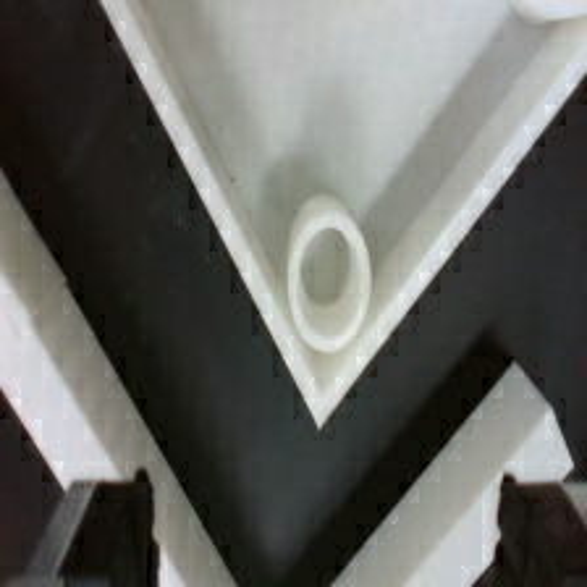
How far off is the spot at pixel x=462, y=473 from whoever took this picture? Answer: around 21.6 cm
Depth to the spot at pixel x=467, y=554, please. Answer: around 20.6 cm
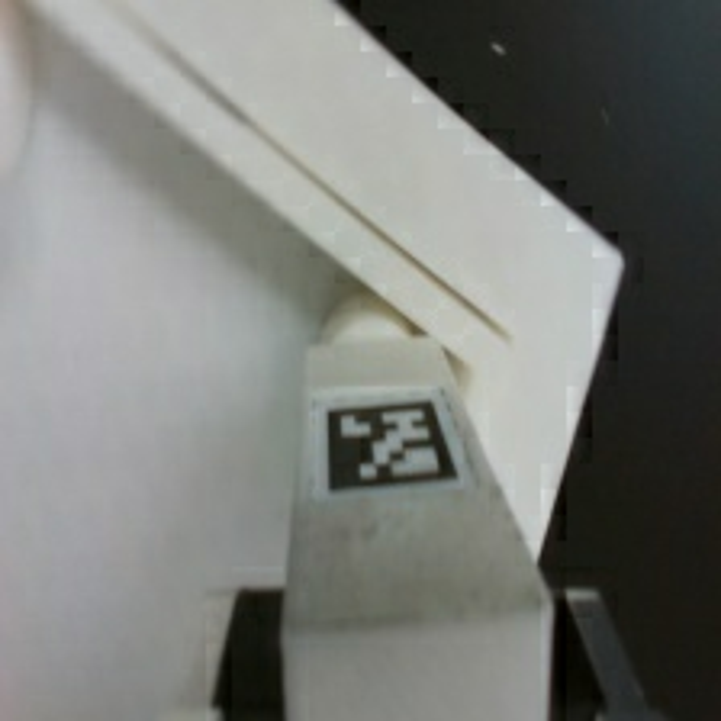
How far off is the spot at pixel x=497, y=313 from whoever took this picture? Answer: around 12.0 cm
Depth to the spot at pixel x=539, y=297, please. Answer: around 12.0 cm
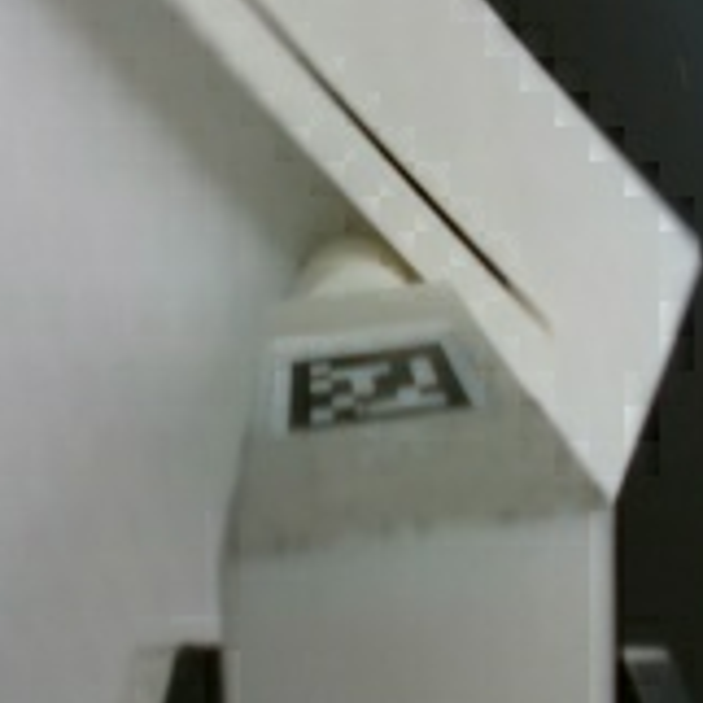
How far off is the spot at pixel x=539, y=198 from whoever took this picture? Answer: around 12.1 cm
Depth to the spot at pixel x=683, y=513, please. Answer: around 16.0 cm
